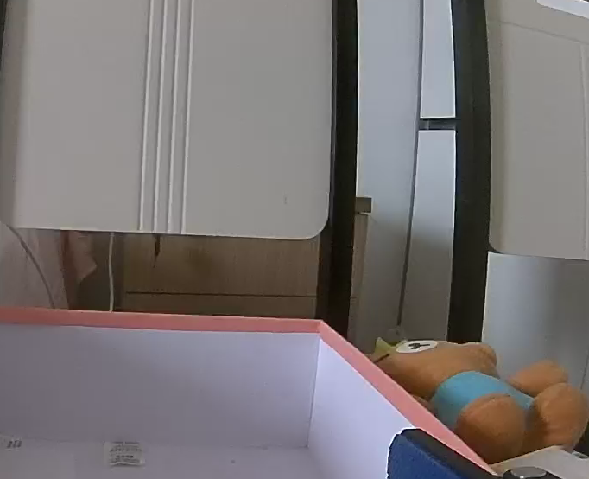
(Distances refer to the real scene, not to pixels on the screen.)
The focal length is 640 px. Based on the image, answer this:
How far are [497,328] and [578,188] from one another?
0.590 meters

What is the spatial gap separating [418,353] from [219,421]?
0.178 metres

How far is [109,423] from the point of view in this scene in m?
0.513

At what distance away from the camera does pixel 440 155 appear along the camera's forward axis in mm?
1454

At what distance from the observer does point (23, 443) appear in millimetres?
486

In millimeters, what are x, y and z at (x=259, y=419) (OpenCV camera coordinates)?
(-27, 152, 535)

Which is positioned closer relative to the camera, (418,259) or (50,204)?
(50,204)

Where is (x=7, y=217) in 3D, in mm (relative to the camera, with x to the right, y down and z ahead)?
(-242, -21, 514)

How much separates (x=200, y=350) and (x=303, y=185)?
170 millimetres

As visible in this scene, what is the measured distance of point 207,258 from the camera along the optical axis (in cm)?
101.4

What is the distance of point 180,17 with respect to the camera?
54.6cm

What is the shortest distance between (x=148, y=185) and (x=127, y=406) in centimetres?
18.8

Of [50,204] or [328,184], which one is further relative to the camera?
[328,184]

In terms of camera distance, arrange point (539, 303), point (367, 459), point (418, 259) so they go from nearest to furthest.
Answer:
point (367, 459) → point (539, 303) → point (418, 259)

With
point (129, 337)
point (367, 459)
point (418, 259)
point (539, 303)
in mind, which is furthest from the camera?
point (418, 259)

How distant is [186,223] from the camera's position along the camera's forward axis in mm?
551

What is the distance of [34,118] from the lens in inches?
20.36

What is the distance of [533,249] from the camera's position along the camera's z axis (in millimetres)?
627

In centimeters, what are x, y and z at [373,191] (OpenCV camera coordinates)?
(19.0, -11.4, 154.3)

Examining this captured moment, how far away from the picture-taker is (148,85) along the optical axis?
54.1 centimetres

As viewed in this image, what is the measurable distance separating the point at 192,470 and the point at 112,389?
9.6cm

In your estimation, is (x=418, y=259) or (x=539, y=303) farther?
(x=418, y=259)

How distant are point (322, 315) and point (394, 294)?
1.034 meters
